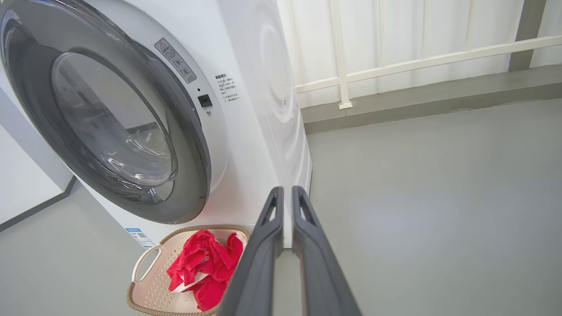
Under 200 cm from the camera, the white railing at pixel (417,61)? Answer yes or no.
yes
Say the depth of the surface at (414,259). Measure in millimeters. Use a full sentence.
The distance from the camera to the surface at (414,259) is 561 mm.
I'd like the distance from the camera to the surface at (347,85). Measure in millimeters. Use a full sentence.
The surface at (347,85) has a depth from the camera of 1388 mm.
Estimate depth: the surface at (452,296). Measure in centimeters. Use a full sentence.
The surface at (452,296) is at a depth of 46.7 cm.
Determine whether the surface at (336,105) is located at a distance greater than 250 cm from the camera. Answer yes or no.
no
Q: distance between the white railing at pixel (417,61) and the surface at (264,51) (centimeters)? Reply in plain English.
Straight-line distance, the white railing at pixel (417,61) to the surface at (264,51): 110.8 cm.
